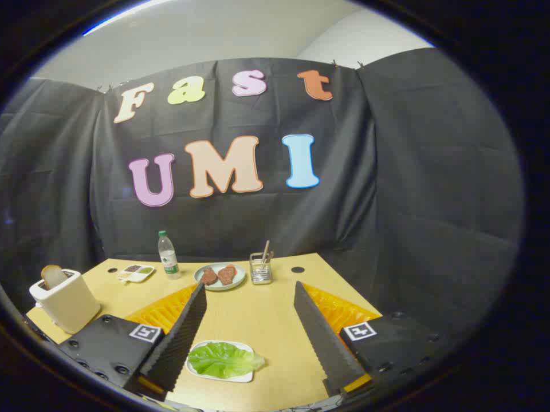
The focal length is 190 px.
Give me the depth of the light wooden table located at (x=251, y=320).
Around 0.427 metres.

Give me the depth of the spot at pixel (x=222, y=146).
Around 0.893 metres.

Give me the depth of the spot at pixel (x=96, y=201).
Around 0.745 metres.

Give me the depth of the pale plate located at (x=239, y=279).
Around 0.661 metres.

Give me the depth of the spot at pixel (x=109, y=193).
Around 0.803 metres.

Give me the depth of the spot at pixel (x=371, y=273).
Around 0.943 metres.

